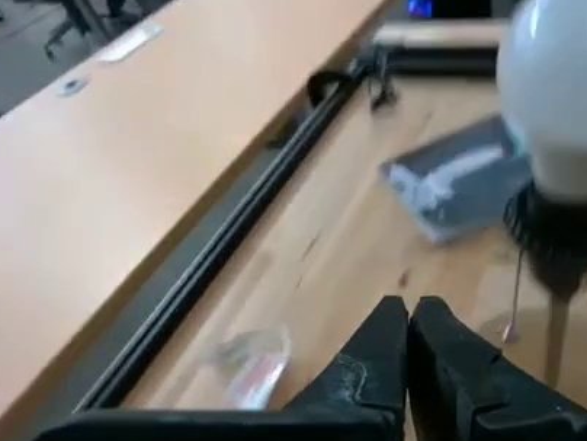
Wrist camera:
Prompt: I want to know how far the spot at pixel 451,277 is from the camera.
(A) 0.253 m
(B) 0.432 m
Response: (B) 0.432 m

Prompt: Which sits closer to the camera, the spot at pixel 451,392 or the spot at pixel 32,296, in this frame?
(A) the spot at pixel 32,296
(B) the spot at pixel 451,392
Response: (B) the spot at pixel 451,392

Prompt: Next, the distance between the spot at pixel 451,392 and the spot at pixel 343,187.
(A) 0.814 m
(B) 0.213 m
(C) 0.333 m
(D) 0.521 m
Response: (D) 0.521 m

Prompt: I need to know if the spot at pixel 112,25 is closer than 2 m to the camera.
(A) No
(B) Yes
Response: (A) No

Prompt: Could you estimate how far the spot at pixel 31,400 is from the camera?
(A) 0.128 m
(B) 0.515 m
(C) 0.257 m
Response: (B) 0.515 m

